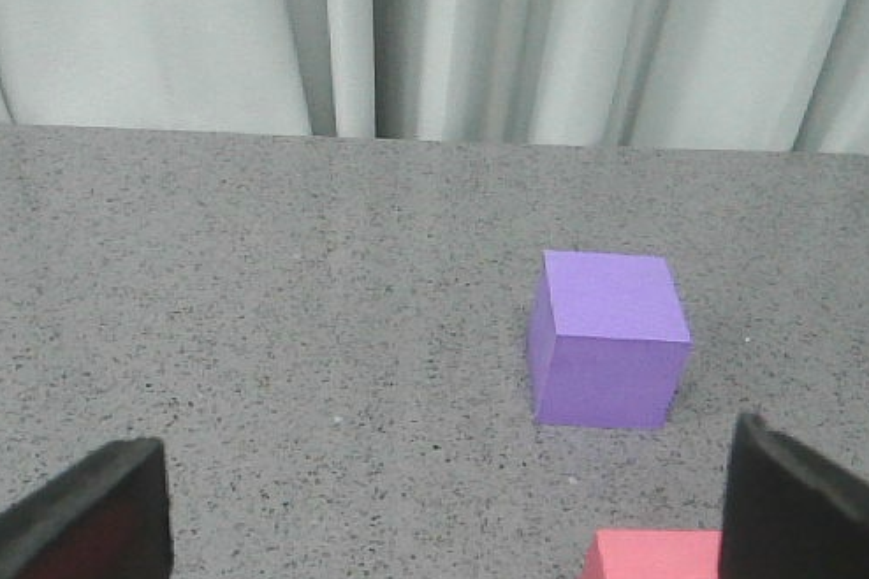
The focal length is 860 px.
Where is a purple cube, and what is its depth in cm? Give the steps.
Pixel: (607, 333)
Endpoints: (604, 427), (614, 254)
Size in pixels = √((614 − 604)² + (427 − 254)²) = 173 px
Actual size ≈ 8.3 cm
Distance from the camera = focal length × actual size / size in pixels = 860 × 8.3 / 173 = 41.3 cm
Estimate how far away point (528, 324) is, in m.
0.46
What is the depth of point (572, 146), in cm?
61.4
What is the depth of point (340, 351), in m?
0.44
